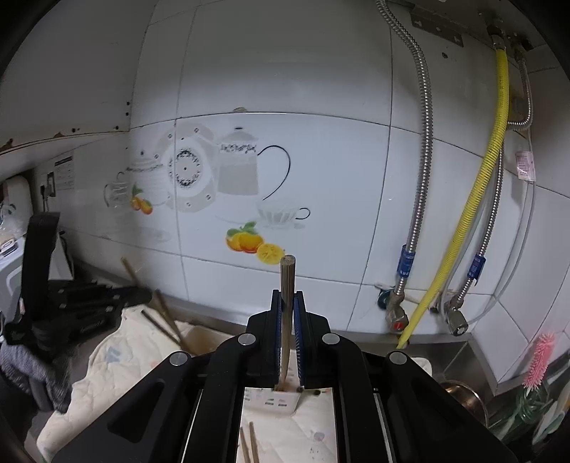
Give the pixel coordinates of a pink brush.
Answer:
(537, 360)

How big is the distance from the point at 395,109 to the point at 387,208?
146mm

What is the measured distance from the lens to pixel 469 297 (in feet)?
1.037

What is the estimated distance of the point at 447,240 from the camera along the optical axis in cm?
28.5

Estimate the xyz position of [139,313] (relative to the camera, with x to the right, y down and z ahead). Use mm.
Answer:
(-345, 171, 421)

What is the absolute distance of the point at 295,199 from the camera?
1.021 ft

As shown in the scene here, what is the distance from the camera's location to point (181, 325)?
0.399m

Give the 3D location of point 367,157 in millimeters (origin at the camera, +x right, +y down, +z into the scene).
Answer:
(114, -116, 270)

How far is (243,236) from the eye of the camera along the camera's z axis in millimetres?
348

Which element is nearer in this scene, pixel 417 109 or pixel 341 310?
pixel 417 109

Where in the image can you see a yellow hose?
[480,185]

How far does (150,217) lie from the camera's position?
369 millimetres

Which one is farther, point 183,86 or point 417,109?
point 183,86

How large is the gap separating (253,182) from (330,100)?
162 millimetres

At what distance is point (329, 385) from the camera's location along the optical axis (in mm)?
66

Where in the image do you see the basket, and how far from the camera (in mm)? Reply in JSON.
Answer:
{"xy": [281, 400], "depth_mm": 279}

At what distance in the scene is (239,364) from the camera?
0.065 metres

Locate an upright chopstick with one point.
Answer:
[288,278]

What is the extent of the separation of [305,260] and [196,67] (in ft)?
1.222

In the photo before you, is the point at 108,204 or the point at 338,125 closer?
the point at 338,125

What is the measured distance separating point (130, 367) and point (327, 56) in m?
0.677
